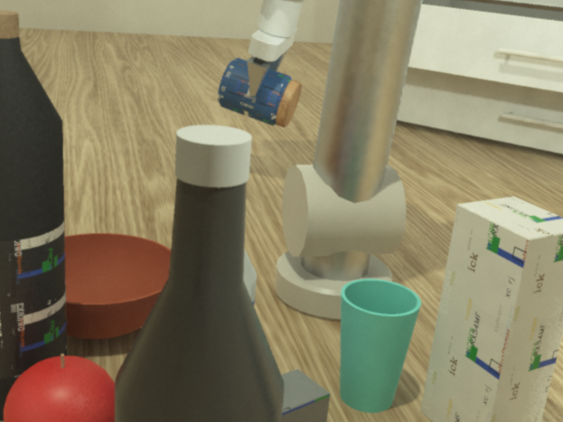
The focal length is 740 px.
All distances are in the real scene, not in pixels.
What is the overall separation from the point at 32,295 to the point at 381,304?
296 millimetres

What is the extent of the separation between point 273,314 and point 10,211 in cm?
33.7

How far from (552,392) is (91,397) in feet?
1.394

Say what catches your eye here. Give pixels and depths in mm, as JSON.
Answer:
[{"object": "bottle", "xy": [201, 334], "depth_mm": 299}, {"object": "jar", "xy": [267, 98], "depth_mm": 1106}, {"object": "bowl", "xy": [111, 280], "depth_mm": 789}, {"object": "box", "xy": [501, 323], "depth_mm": 549}]

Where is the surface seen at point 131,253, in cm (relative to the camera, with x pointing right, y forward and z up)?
(-16.2, 79.5, -4.6)

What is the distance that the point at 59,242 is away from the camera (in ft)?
1.857

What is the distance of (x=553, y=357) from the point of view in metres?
0.583

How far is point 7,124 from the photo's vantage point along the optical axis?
505mm

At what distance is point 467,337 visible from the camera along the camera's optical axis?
1.908 ft

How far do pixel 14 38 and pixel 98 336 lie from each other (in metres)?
0.290

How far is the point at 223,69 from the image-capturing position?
2147 millimetres

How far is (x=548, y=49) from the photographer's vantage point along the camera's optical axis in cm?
132.2

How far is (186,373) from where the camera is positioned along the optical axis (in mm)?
299

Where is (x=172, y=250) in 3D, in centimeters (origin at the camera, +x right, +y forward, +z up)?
(-4.5, 30.4, -1.6)

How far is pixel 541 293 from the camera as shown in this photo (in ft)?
1.792
